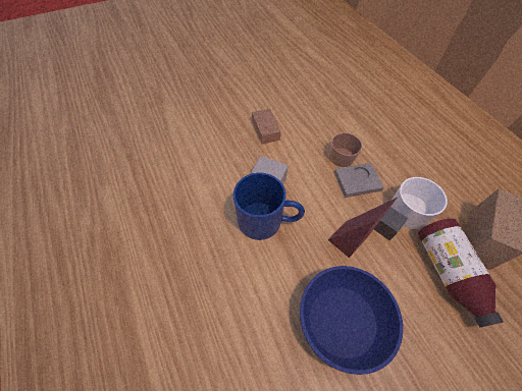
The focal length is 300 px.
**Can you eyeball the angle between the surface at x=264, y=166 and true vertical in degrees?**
90 degrees

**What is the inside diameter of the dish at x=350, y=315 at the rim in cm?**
12.7 cm

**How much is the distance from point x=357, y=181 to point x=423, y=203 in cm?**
12.4 cm

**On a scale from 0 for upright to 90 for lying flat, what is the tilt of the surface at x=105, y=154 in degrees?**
90 degrees

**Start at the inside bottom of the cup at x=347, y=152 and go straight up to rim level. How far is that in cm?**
3.8 cm

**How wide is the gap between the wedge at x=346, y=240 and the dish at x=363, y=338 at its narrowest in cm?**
3.3 cm

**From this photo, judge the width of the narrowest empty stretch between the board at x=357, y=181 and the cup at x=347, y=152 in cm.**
0.7 cm

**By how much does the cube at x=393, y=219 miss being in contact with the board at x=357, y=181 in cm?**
5.0 cm

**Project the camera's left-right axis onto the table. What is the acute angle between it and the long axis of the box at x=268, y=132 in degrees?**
73 degrees

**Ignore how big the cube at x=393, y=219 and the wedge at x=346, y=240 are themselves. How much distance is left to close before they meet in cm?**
2.3 cm

